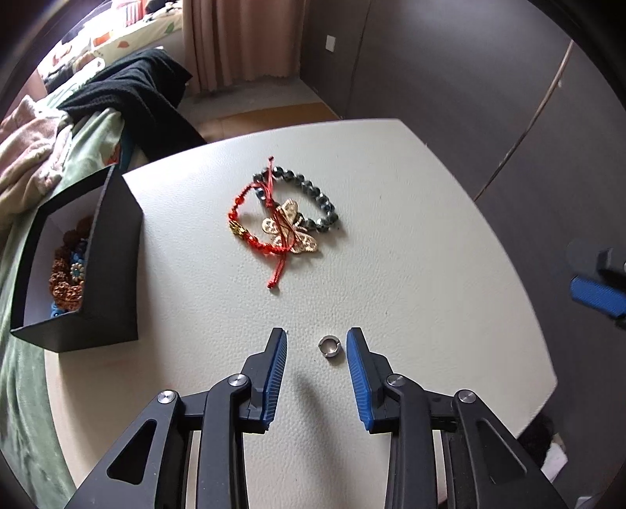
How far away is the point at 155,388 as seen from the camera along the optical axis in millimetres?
113

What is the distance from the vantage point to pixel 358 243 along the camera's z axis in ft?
0.561

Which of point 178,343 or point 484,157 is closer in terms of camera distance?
point 178,343

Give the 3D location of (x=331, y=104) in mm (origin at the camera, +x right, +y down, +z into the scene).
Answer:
(89, -866, 1026)

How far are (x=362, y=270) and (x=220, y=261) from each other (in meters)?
0.098

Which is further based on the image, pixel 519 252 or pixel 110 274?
pixel 519 252

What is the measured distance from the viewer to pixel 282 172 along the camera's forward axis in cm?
18.7

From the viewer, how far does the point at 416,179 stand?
0.680 feet

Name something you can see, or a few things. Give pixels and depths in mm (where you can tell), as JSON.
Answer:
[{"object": "white table", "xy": [411, 250], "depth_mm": 172}, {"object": "red cord bracelet", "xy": [254, 231]}, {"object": "dark bead bracelet", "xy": [313, 199]}, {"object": "small silver ring", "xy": [329, 347]}, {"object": "black box", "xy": [113, 255], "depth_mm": 114}]

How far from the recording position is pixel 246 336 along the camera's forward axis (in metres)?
0.137

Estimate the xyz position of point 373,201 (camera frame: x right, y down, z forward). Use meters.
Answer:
(0.049, -0.058, 0.190)

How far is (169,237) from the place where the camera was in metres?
0.161

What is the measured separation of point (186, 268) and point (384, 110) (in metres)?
0.878

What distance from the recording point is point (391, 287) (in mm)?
158

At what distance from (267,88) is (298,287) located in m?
1.526

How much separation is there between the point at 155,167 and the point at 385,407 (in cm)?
27.2

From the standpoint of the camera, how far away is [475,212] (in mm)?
197

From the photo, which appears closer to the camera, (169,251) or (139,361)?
(139,361)
